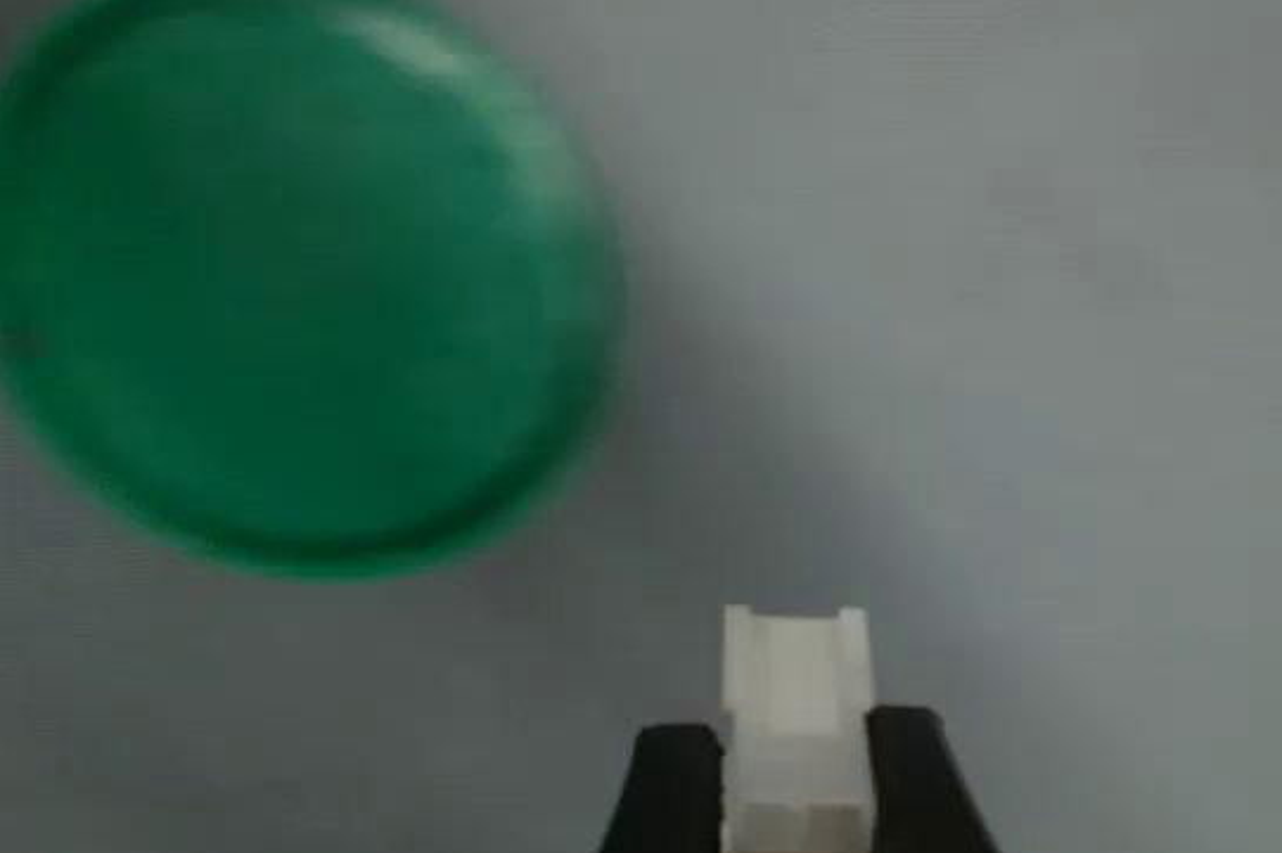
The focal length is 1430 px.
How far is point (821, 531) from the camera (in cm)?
22.5
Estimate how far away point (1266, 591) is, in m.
0.234
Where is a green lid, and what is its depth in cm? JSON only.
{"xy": [283, 257], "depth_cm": 20.1}
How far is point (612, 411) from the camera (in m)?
0.216
